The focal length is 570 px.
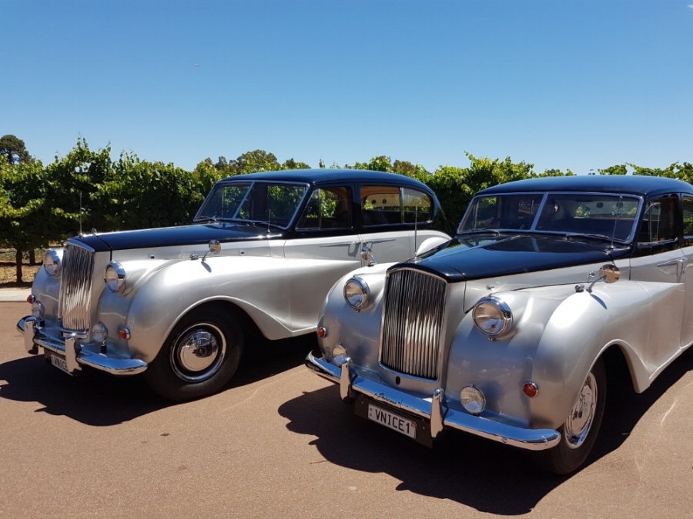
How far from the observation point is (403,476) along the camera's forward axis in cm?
366

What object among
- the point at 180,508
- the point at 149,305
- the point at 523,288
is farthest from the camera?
the point at 149,305

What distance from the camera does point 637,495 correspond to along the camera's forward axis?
3.37 meters

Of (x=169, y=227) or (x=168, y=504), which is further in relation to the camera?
(x=169, y=227)

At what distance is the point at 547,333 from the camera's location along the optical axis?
10.7 ft

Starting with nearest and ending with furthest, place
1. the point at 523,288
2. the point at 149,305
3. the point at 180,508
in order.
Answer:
the point at 180,508, the point at 523,288, the point at 149,305

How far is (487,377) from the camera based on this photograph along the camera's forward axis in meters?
3.34

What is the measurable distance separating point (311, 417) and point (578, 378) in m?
2.20

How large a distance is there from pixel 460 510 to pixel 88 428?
9.40ft

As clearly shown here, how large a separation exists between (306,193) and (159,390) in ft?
8.33

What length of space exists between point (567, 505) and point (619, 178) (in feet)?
10.3

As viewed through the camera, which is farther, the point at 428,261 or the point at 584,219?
the point at 584,219

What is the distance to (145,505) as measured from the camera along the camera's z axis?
3.29m

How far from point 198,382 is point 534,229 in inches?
126

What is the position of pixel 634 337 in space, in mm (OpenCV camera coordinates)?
(1958, 533, 3895)

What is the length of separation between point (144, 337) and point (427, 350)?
2.30 m

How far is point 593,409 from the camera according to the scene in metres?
3.69

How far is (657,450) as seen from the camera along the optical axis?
3957mm

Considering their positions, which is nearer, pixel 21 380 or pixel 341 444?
pixel 341 444

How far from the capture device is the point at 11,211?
11.4 m

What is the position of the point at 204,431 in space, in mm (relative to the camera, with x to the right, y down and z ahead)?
(-1076, 1306, 4344)

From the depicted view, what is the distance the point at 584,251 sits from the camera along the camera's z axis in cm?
435

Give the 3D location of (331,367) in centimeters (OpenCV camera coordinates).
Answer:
(-11, 80, 423)
